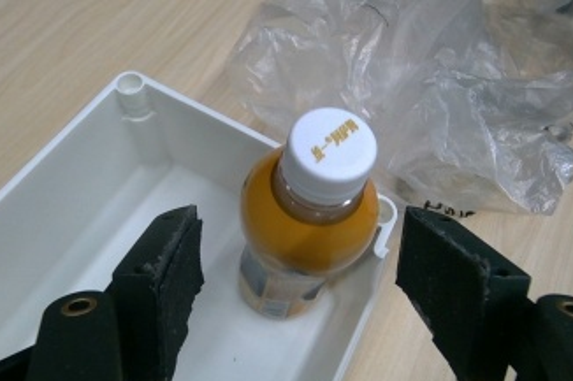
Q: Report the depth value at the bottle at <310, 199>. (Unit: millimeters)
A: About 131 millimeters
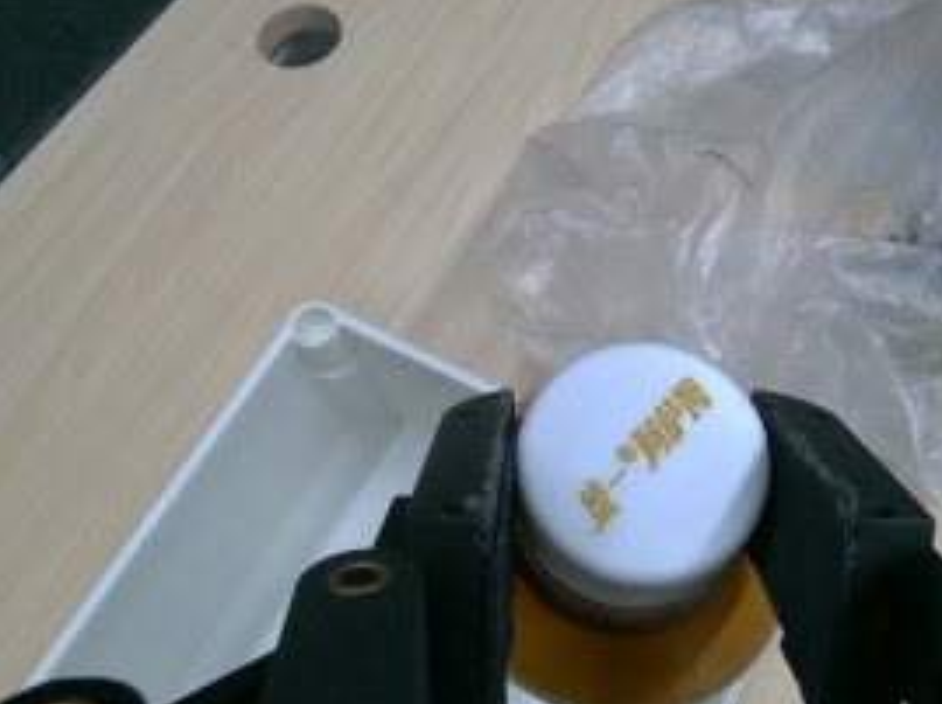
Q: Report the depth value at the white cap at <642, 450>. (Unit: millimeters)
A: About 92 millimeters
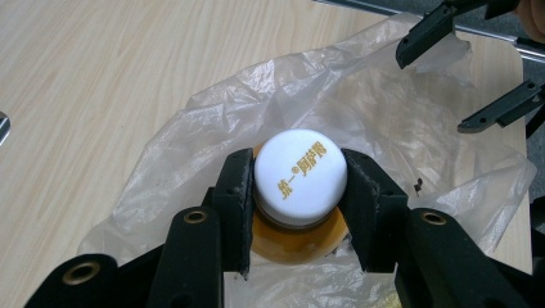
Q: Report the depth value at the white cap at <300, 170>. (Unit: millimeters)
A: About 93 millimeters
